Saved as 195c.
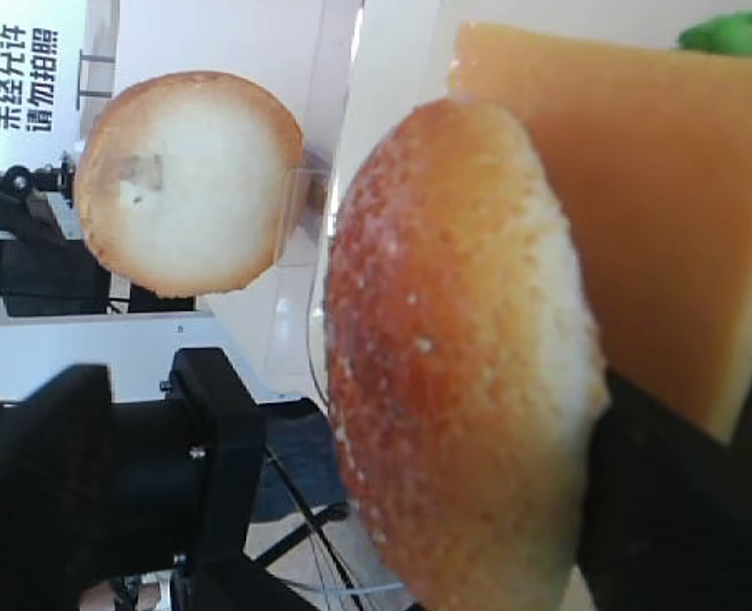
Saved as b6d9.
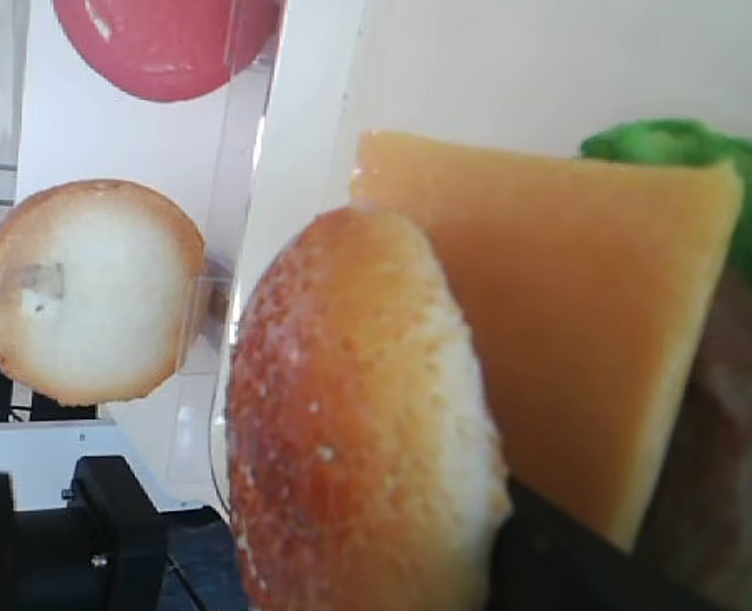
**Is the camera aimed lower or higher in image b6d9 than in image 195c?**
Higher

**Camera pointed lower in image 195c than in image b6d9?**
Yes

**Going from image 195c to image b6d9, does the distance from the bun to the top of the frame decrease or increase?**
Increase

